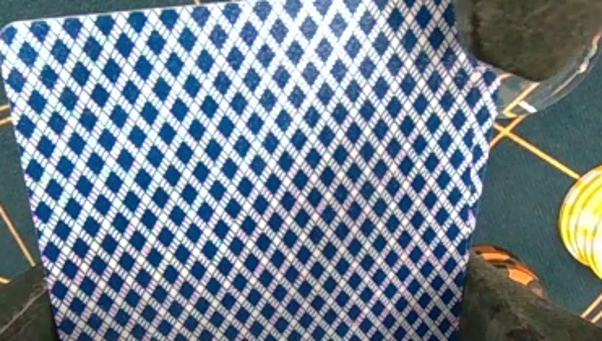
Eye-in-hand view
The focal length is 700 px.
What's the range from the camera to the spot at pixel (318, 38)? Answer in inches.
3.7 inches.

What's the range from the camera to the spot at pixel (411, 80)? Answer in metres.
0.098 metres.

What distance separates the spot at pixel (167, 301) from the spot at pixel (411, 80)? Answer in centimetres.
4.9 centimetres.

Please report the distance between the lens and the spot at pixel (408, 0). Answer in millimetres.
93 millimetres.

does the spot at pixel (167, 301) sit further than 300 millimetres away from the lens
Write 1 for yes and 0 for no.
0

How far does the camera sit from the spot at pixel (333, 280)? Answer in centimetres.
11.0 centimetres.

